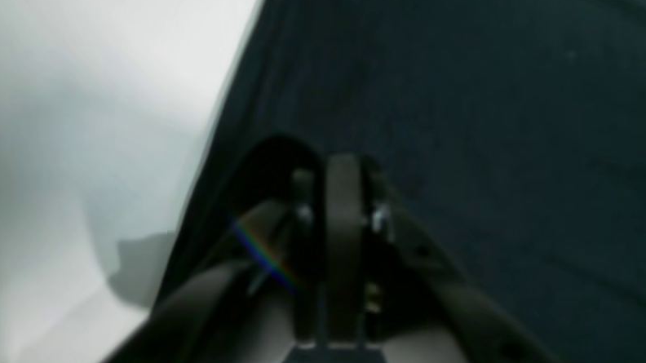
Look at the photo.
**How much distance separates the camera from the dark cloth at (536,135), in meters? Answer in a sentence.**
In this image, the depth of the dark cloth at (536,135) is roughly 0.260 meters.

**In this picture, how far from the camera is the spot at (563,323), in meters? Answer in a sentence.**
From where the picture was taken, the spot at (563,323) is about 0.230 meters away.

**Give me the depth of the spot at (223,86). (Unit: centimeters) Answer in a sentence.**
In this image, the depth of the spot at (223,86) is roughly 21.9 centimeters.

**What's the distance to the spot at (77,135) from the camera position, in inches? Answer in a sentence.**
The camera sees the spot at (77,135) at a depth of 7.8 inches.

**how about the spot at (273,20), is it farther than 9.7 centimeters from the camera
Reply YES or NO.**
YES

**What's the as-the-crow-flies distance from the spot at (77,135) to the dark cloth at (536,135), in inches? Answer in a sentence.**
Between the spot at (77,135) and the dark cloth at (536,135), the distance is 9.5 inches.

